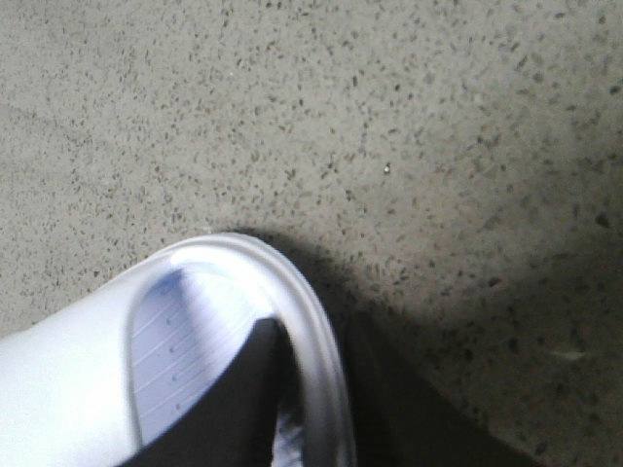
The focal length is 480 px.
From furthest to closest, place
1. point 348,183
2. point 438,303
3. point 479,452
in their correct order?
point 348,183 → point 438,303 → point 479,452

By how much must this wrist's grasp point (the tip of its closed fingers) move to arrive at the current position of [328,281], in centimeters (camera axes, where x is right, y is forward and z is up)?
(0.3, 2.1, 1.5)

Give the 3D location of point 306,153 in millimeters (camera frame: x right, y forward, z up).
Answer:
(-3, 152, 23)

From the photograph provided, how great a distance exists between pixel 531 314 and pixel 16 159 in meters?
0.26

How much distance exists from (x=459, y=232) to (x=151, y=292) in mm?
84

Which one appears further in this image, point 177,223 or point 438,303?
point 177,223

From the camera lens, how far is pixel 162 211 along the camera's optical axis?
0.608ft

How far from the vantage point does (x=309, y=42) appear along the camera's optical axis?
0.16 metres

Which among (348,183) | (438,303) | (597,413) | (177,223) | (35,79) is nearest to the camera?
(597,413)

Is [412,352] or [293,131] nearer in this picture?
[412,352]

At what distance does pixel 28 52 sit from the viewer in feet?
0.91

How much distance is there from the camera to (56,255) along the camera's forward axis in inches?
8.63

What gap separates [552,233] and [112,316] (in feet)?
0.36

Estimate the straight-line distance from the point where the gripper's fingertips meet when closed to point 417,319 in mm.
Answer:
27

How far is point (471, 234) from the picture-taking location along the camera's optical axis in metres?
0.12

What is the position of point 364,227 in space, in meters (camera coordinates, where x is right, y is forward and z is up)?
(0.014, 0.135, -0.001)

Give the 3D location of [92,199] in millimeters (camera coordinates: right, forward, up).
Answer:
(-98, 212, 10)

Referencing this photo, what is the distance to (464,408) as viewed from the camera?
112mm

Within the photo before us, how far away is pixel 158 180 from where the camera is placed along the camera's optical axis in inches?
7.50

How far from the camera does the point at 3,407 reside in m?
0.13

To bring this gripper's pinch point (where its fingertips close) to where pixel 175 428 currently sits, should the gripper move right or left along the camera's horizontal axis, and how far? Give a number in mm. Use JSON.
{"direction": "left", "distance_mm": 21}

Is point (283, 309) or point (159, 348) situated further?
point (159, 348)

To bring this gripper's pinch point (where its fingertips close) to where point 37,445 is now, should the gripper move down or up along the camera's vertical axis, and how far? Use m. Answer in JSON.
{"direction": "down", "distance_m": 0.023}

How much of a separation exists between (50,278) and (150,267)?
112 millimetres

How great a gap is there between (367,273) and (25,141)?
218 mm

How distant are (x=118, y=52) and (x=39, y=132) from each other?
67 mm

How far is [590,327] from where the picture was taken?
102mm
